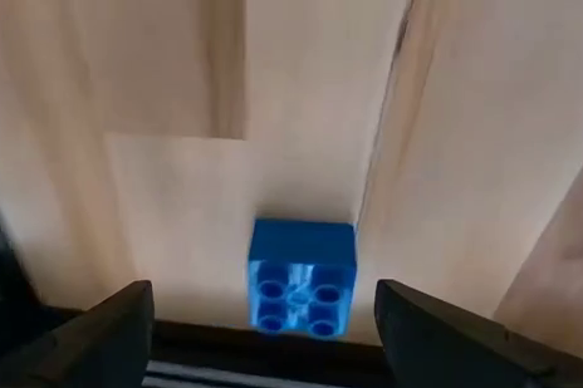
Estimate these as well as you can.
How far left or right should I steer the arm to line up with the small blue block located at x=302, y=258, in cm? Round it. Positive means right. 1
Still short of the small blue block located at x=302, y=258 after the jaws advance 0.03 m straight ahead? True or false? false
